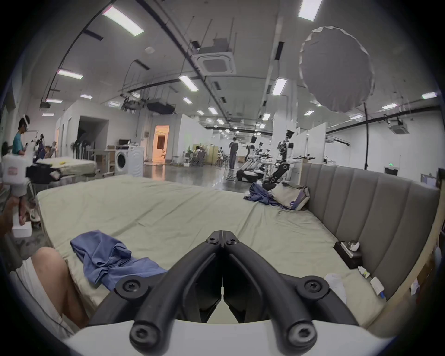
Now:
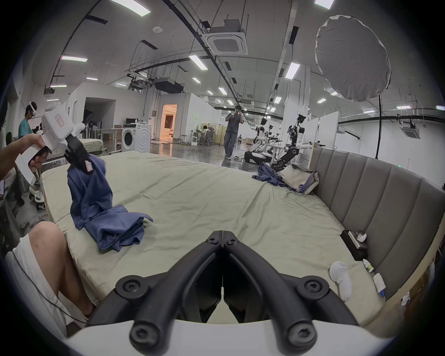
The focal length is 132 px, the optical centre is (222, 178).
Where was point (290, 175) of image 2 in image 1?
[281, 193]
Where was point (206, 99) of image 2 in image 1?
[197, 119]
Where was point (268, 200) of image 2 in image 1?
[260, 221]
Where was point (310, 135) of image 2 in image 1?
[299, 149]
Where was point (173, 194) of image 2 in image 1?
[168, 221]
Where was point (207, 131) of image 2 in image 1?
[199, 152]
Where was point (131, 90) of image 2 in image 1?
[124, 110]
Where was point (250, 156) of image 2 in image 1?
[242, 175]
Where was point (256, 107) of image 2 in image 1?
[245, 125]
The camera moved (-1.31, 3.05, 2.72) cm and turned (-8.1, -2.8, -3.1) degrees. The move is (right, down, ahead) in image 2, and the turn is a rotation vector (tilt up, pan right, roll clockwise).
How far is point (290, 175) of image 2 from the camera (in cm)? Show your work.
In image 1: (281, 193)
Lens distortion: too large to triangulate
Depth ≈ 92.4 cm
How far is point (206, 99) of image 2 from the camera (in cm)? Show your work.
In image 1: (197, 119)
Lens distortion: too large to triangulate
Depth ≈ 714.8 cm
